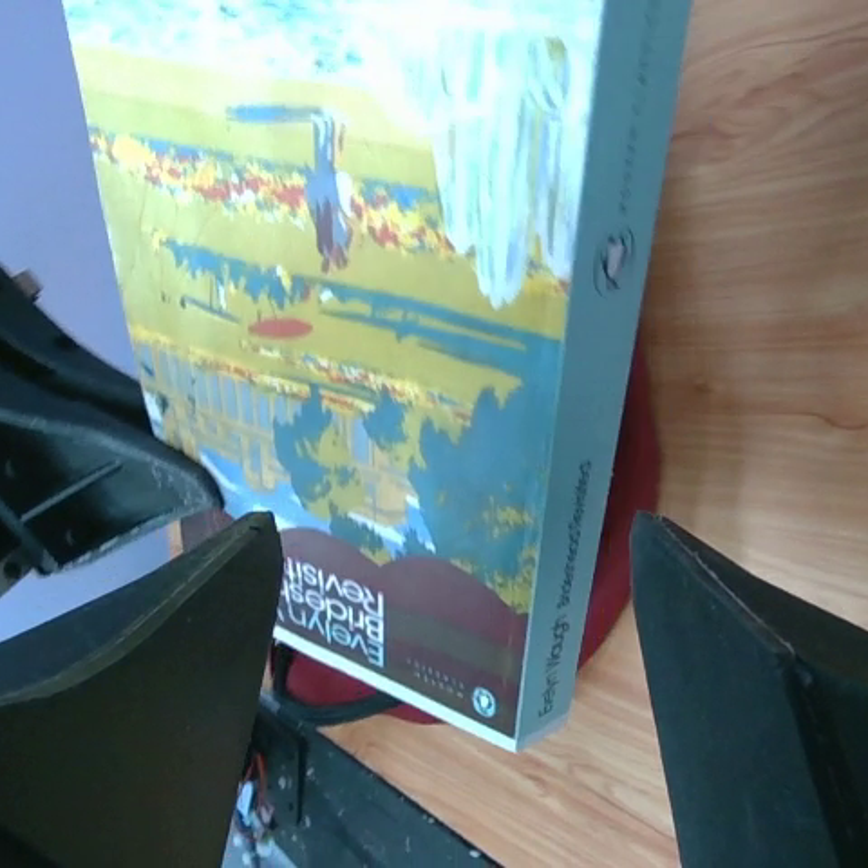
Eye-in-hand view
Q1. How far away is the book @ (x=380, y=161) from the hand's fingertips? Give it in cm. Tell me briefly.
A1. 7.0 cm, roughly.

